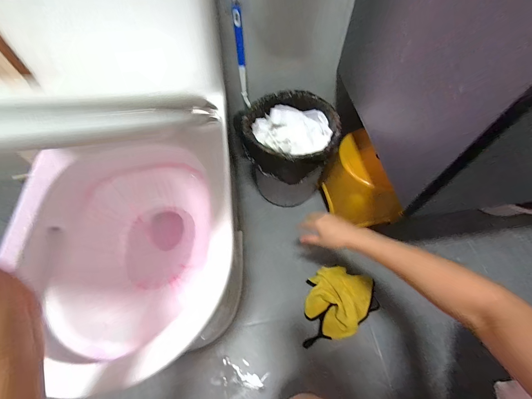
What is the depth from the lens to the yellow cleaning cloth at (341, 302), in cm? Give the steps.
Opposite edges: (338, 265), (338, 339)
True span parallel to the image plane ≈ 20.0 cm
Span in the image = 339 − 265 = 74 px
Focal length ≈ 250 px
Distance = focal length × true span / span in the image = 250 × 20.0 / 74 = 67.6 cm
